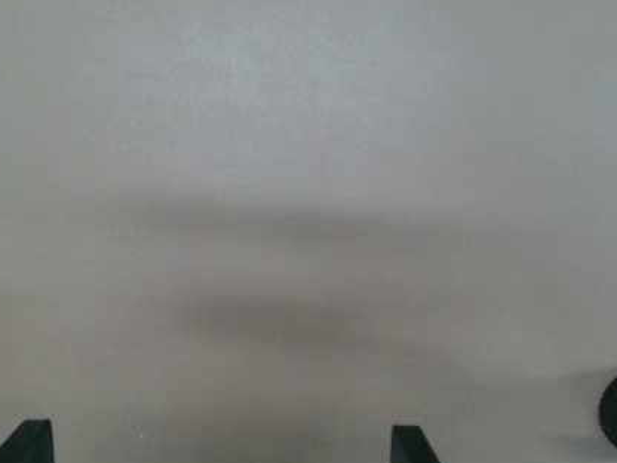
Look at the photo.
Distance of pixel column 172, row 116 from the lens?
About 494 mm.

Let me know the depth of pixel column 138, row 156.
About 498 mm.

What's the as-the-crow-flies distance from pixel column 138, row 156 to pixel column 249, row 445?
About 294 mm.

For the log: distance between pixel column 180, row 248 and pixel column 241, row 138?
About 113 mm.

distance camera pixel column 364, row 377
About 546 mm.

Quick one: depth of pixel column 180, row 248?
About 515 mm.

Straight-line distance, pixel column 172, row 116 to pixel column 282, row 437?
About 318 mm.

